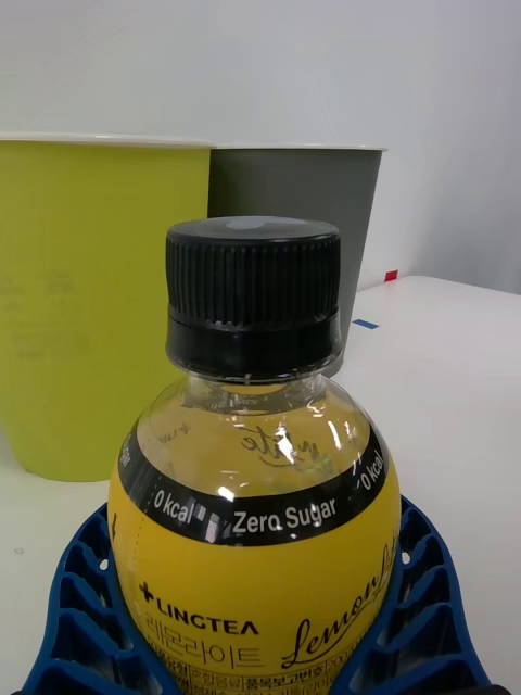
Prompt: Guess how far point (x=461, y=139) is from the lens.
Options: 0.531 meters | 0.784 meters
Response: 0.784 meters

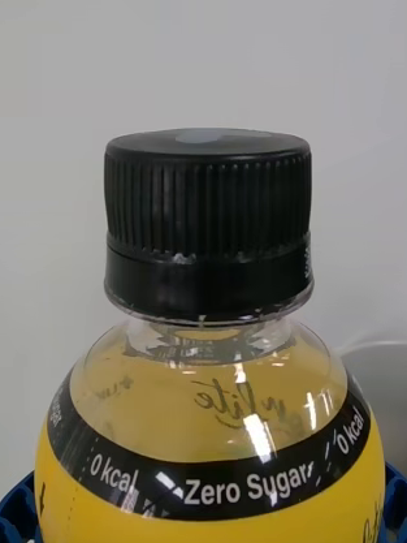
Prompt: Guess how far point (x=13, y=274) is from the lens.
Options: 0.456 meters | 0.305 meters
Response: 0.305 meters

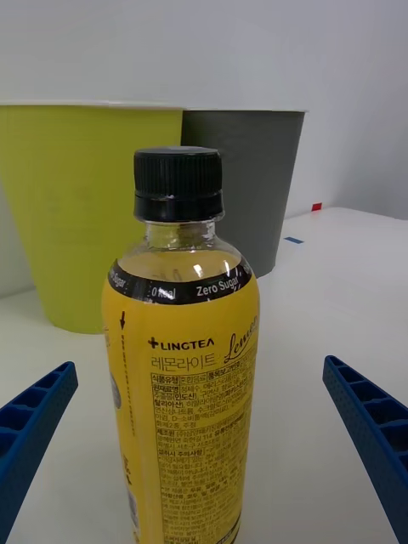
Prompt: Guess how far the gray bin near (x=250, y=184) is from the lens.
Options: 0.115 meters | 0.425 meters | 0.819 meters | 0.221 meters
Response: 0.425 meters

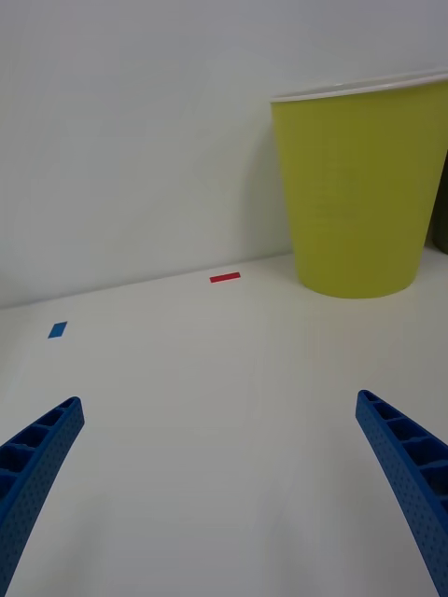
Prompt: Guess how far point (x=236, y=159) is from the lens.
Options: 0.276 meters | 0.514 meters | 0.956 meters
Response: 0.514 meters

